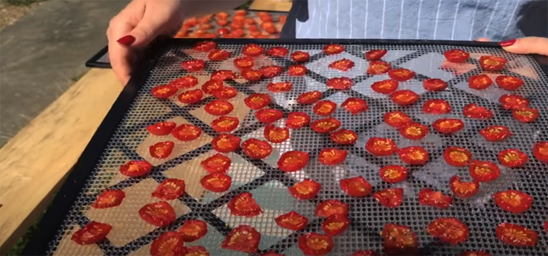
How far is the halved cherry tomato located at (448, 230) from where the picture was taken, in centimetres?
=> 48.1
